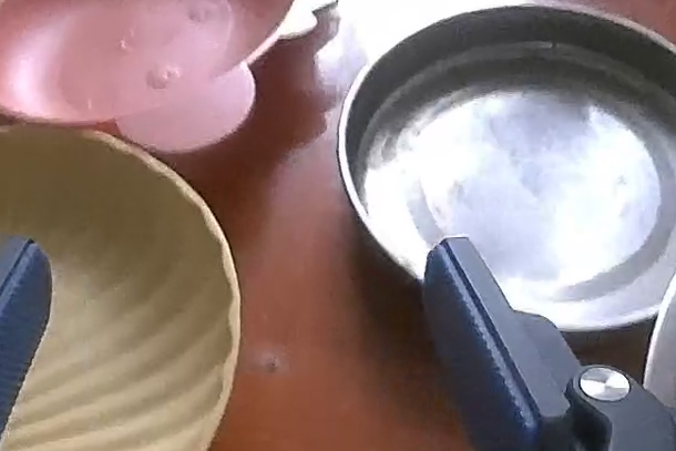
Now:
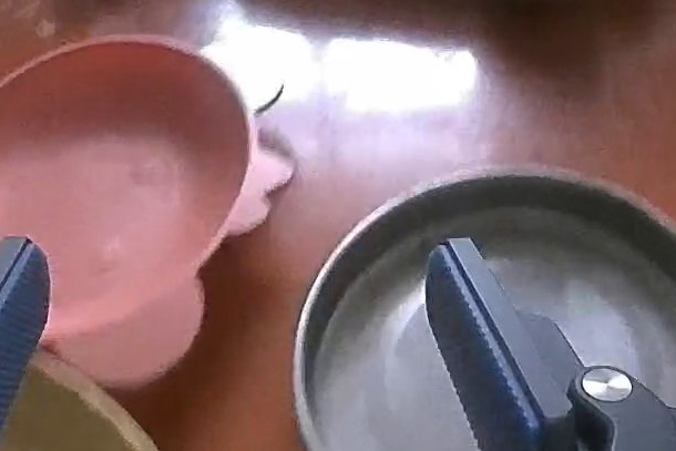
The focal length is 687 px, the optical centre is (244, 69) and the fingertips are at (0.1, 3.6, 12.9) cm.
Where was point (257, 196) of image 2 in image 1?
[306, 11]
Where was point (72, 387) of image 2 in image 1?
[131, 155]
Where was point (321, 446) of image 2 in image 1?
[365, 215]
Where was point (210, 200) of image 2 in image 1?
[260, 23]
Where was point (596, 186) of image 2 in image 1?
[612, 20]
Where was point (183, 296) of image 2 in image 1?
[236, 83]
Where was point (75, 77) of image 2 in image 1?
out of view
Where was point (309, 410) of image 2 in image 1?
[353, 185]
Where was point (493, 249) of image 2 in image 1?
[518, 83]
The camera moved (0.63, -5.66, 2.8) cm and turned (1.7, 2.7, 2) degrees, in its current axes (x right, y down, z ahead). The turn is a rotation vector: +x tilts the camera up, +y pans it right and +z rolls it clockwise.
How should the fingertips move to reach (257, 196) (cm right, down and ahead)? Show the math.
Same point in image 1: (306, 11)
Lens distortion: small
Corrected for the turn = (306, 11) rotated by (-1.7, -2.7, -2) degrees = (272, 30)
Shift in y = 30 − 196 = -166 px
Pixels from centre = 30 − 69 = -39 px
Depth = (focal length × move down − pixels from centre × move ahead) ÷ shift = (687 × (-5.66) − (-39) × 2.8) ÷ (-166) = (-3888.42 − (-109.2)) ÷ (-166) = -3779.22 ÷ (-166) = 22.8 cm
Right of the camera = (x − centre x) × depth ÷ focal length = (257 − 244) × 22.8 ÷ 687 = 0.4 cm
Down from the camera = (y − centre y) × depth ÷ focal length = (196 − 69) × 22.8 ÷ 687 = 4.2 cm
From the fingertips = (right, down, depth) − fingertips = (0.4, 4.2, 22.8) − (0.1, 3.6, 12.9) = (0.3, 0.6, 9.9) cm
Would the fingertips close on that exact spot? no
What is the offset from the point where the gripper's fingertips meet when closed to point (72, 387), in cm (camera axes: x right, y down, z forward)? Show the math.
Same point in image 1: (131, 155)
Lens distortion: too large to triangulate
Depth ≈ 17.8 cm
Right of the camera ≈ -4.9 cm
Down from the camera ≈ 9.1 cm
From the fingertips = (right, down, depth) − fingertips = (-4.9, 9.1, 17.8) − (0.1, 3.6, 12.9) = (-5.0, 5.5, 4.9) cm
Would the fingertips close on that exact spot? no
